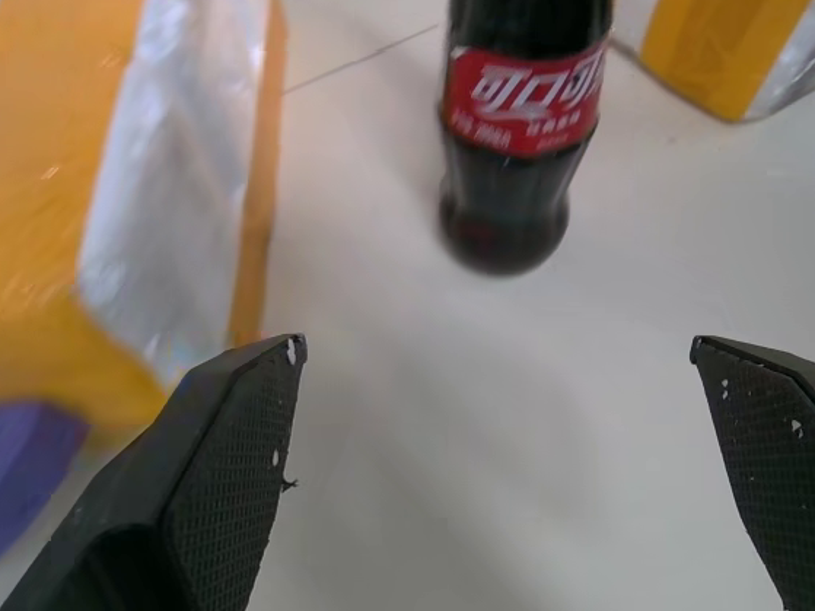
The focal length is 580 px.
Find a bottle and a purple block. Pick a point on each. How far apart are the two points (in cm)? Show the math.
Bottle: at (529, 16), depth ≈ 15.5 cm
Purple block: at (31, 442), depth ≈ 16.0 cm
Offset in the image plane ≈ 18.3 cm
Depth offset = 16.0 - 15.5 = 0.5 cm
Distance = √(offset in the image plane² + depth offset²) = √(18.3² + 0.5²) = 18.3 cm
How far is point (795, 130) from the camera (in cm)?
29.3
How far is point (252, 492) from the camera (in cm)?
7.7
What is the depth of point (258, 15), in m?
0.275
